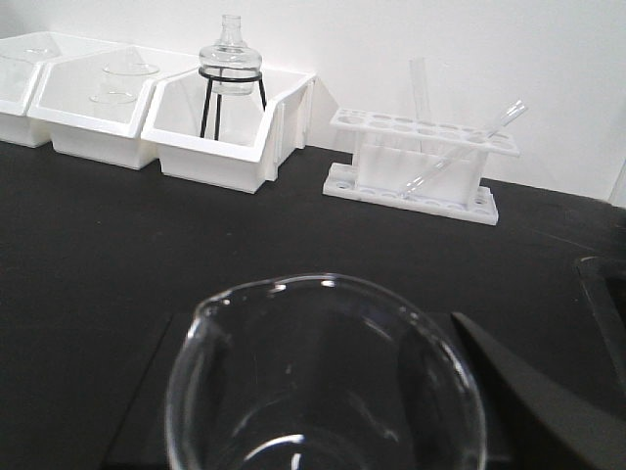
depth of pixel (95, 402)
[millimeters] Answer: The depth is 320 millimeters.
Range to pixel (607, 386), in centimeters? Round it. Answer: Somewhere near 38 centimeters.
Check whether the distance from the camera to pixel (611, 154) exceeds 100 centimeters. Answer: no
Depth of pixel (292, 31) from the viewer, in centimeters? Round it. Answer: That's 71 centimeters.
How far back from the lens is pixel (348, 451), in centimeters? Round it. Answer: 11 centimeters or so.
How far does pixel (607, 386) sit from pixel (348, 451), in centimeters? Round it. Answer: Approximately 35 centimeters.
